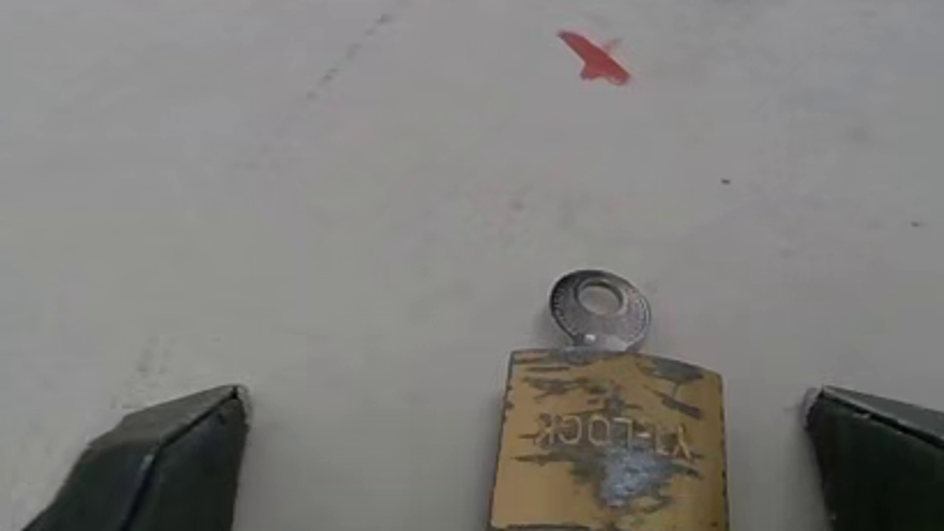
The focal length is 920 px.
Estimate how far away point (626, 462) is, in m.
0.092
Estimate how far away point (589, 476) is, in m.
0.091
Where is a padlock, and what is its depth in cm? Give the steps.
Pixel: (610, 462)
Opposite edges: (490, 510), (725, 510)
Size in the image = 725 - 490 = 235 px
Real size ≈ 2.3 cm
Distance from the camera = focal length · real size / size in the image = 920 · 2.3 / 235 = 9.0 cm
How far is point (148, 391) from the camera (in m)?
0.106
